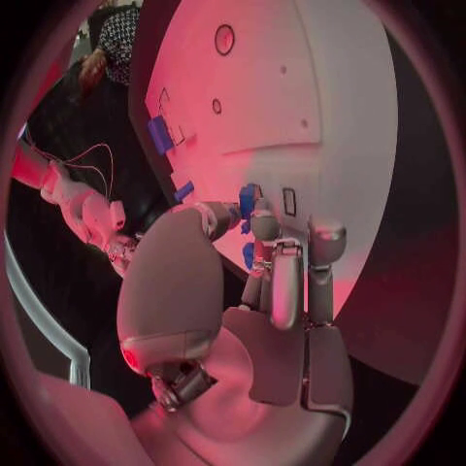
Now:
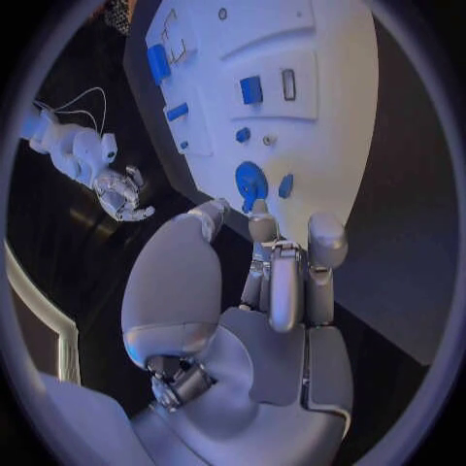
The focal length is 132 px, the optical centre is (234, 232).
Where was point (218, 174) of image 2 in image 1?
[227, 241]
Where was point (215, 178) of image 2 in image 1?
[223, 243]
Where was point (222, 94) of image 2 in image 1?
[225, 185]
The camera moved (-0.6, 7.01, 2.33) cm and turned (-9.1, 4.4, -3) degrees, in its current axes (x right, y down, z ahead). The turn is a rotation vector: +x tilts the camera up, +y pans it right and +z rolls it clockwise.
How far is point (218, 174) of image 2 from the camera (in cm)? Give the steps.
In image 1: (227, 241)
Lens distortion: too large to triangulate
Depth by eye ≈ 28.0 cm
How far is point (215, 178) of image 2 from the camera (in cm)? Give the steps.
In image 1: (223, 243)
Lens distortion: too large to triangulate
Depth by eye ≈ 30.2 cm
